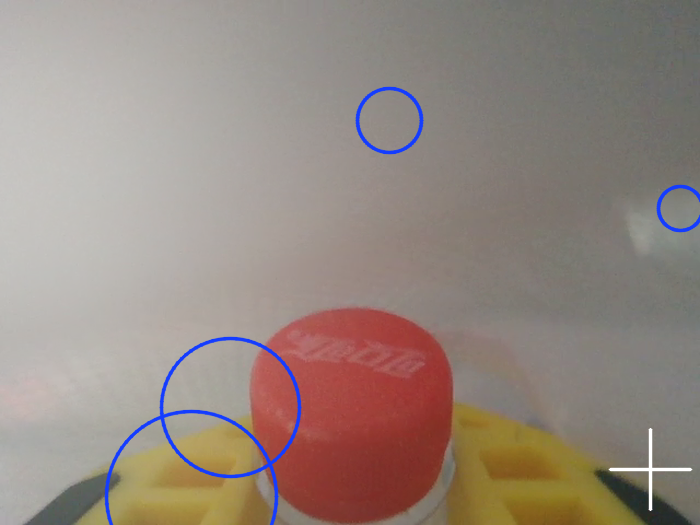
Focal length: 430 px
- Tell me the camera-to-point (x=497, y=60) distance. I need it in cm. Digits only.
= 23.1
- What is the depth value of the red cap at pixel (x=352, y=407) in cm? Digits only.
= 6.3
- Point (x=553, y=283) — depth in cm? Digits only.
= 24.3
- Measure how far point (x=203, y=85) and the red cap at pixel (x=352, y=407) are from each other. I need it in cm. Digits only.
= 28.1
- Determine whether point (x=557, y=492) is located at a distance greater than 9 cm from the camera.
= no
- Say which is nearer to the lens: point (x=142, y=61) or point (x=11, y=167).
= point (x=142, y=61)
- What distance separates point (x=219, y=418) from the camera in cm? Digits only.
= 28.4
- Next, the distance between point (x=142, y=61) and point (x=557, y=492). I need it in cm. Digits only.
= 30.9
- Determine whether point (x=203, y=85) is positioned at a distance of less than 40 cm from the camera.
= yes
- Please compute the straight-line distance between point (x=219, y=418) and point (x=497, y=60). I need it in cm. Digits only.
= 27.7
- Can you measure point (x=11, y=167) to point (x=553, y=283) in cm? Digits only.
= 42.4
